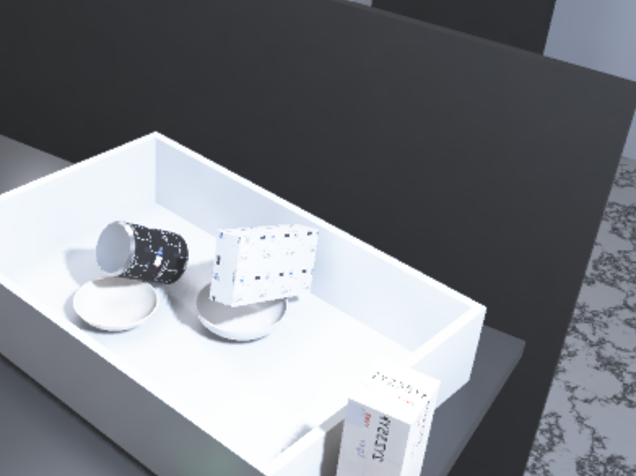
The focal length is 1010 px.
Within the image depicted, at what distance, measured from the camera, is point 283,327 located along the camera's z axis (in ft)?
4.499

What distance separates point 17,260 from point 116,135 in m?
0.634

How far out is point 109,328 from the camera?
1303 millimetres

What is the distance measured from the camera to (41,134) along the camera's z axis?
2.114 meters

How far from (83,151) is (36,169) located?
42.3cm

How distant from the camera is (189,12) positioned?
1785 millimetres

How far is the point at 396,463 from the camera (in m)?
1.006

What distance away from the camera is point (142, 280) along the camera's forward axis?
1363 millimetres

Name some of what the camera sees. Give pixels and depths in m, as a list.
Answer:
- box (262, 263): 1.283 m
- bowl (116, 302): 1.374 m

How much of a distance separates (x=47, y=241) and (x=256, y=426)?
0.457m

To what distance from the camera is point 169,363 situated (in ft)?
4.226

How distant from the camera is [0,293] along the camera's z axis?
121.3 centimetres

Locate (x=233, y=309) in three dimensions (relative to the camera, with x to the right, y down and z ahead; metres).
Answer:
(-0.116, 0.099, 1.387)

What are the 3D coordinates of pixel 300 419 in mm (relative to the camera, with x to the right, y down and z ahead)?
(-22, 222, 1224)

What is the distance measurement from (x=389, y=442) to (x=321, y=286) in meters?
0.450
